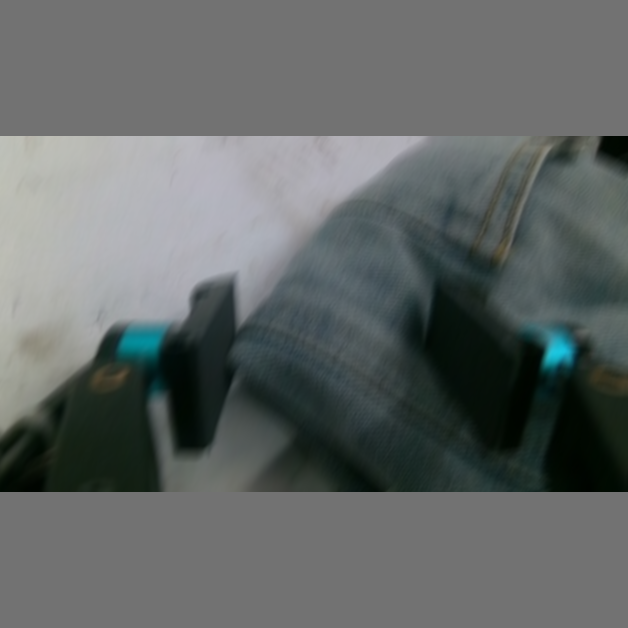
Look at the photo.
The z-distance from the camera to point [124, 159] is 141 millimeters.
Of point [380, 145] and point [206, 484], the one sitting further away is point [380, 145].
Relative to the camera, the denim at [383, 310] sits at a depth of 98 millimeters.
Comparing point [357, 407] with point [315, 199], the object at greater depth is point [315, 199].
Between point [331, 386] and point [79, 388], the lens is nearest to point [79, 388].
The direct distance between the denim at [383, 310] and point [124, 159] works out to 117 millimeters.
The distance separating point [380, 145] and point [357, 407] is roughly 192 millimeters.
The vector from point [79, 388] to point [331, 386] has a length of 58 millimeters.
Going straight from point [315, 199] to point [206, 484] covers 130 millimeters.
